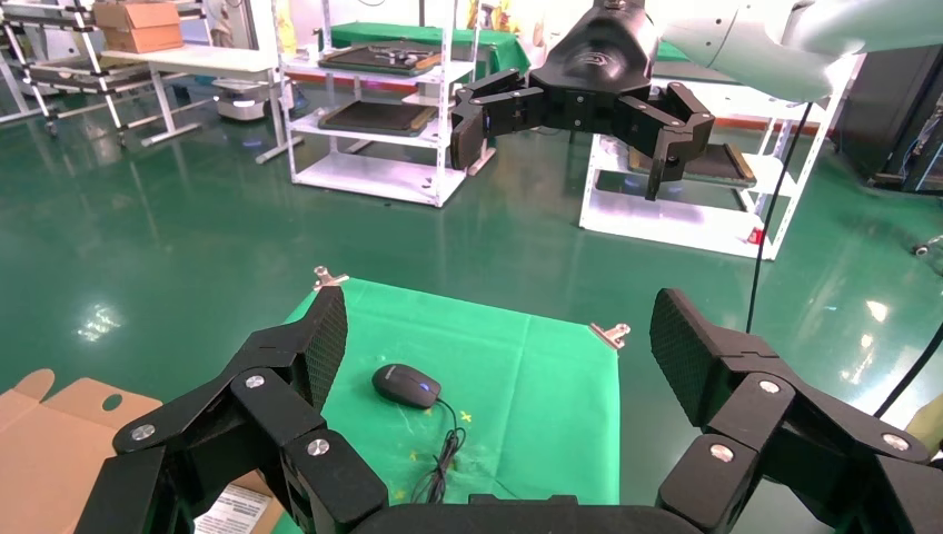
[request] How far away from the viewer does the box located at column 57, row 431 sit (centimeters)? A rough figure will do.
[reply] Depth: 60 centimeters.
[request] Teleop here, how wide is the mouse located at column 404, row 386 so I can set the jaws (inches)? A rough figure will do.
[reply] I'd estimate 2 inches.
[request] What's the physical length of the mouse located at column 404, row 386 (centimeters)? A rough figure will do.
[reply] 10 centimeters end to end.
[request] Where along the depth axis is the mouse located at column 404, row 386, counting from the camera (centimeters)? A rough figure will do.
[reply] That's 71 centimeters.
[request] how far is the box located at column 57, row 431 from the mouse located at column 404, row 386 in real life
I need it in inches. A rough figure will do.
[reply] About 17 inches apart.
